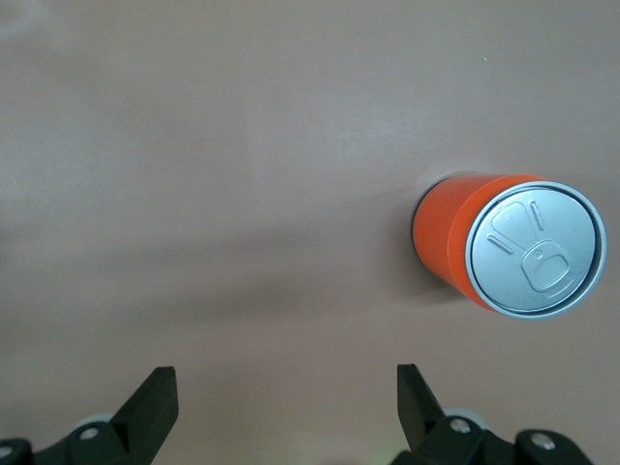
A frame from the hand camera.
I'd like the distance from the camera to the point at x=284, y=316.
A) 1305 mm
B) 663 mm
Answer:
B
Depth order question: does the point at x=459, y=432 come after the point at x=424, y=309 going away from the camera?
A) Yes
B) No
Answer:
B
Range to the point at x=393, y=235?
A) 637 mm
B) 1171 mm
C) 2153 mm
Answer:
A
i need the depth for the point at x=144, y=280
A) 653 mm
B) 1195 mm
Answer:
A
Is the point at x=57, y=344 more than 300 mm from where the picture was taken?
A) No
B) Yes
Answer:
B
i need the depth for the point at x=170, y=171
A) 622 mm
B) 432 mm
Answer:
A
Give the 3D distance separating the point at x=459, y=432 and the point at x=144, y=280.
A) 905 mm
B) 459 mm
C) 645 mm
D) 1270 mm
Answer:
C
